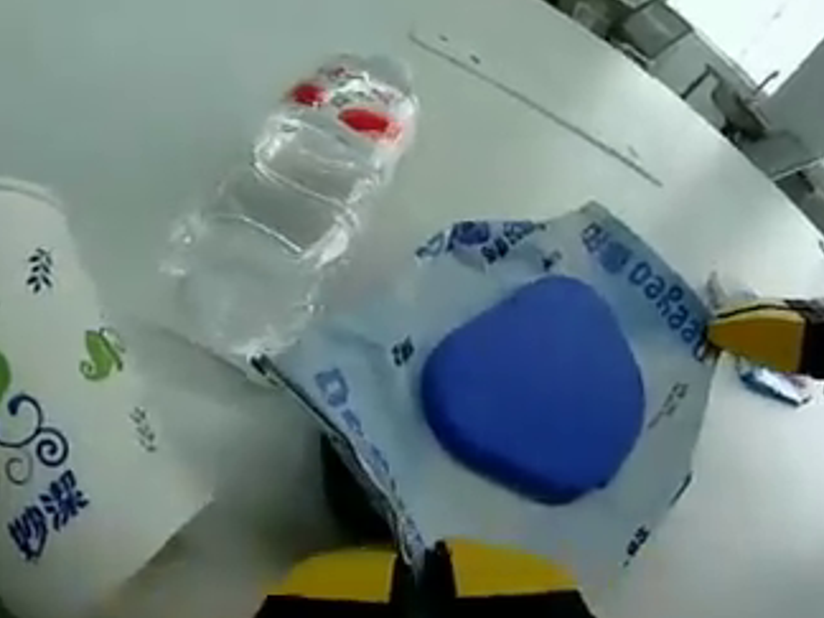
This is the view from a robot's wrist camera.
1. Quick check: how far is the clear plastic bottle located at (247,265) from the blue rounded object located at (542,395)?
Around 9.7 cm
